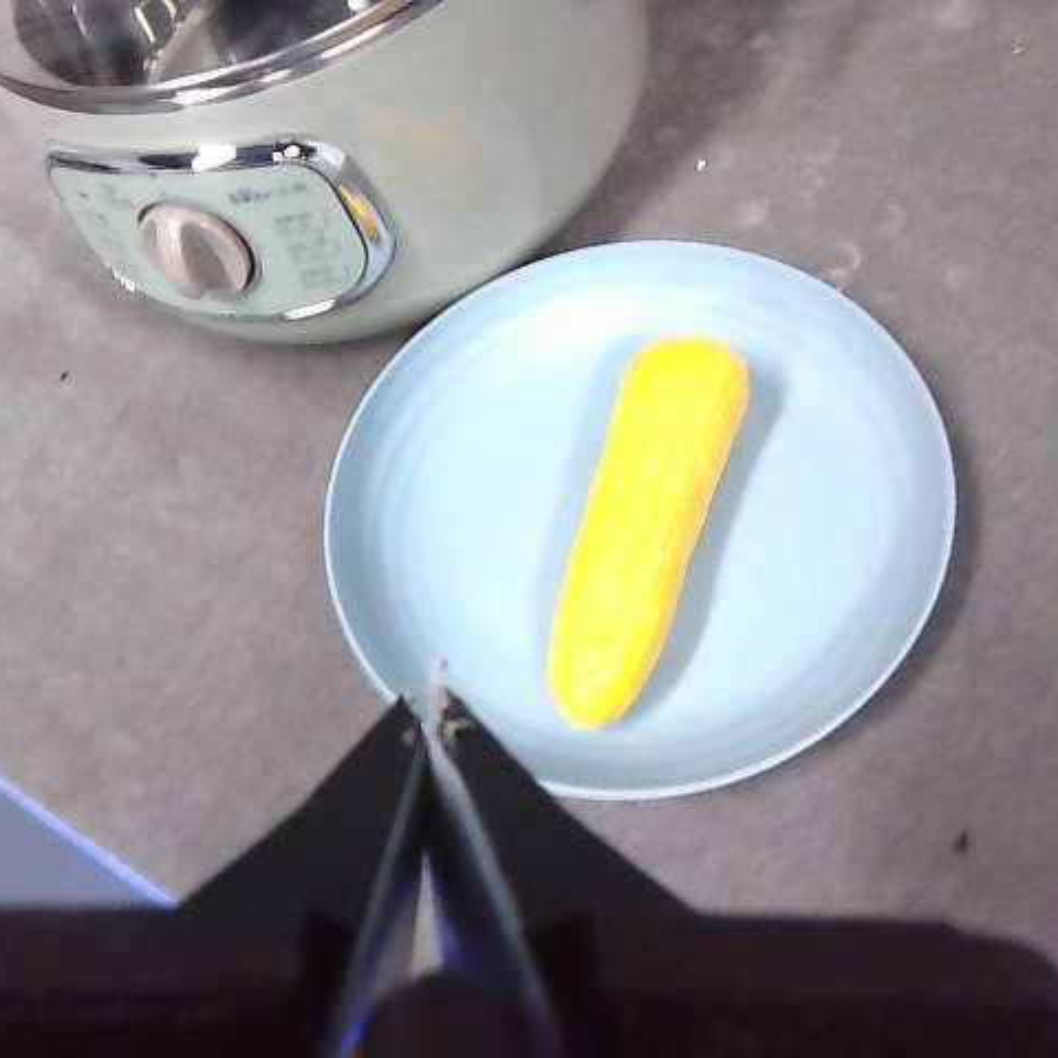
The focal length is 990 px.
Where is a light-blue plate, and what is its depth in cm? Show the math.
Pixel: (463, 468)
Endpoints: (388, 368), (902, 655)
Size in pixels = sqrt((902 - 388)^2 + (655 - 368)^2) = 589 px
Real size: about 19.7 cm
Distance from the camera = focal length * real size / size in pixels = 990 * 19.7 / 589 = 33.1 cm
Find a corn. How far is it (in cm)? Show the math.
Pixel: (684, 391)
Endpoints: (570, 720), (703, 337)
Size in pixels = sqrt((703 - 570)^2 + (720 - 337)^2) = 405 px
Real size: about 13.2 cm
Distance from the camera = focal length * real size / size in pixels = 990 * 13.2 / 405 = 32.3 cm
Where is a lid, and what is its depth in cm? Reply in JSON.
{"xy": [184, 42], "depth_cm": 44.4}
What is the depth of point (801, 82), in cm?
41.2
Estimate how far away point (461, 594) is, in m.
0.34
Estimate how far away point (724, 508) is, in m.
0.33
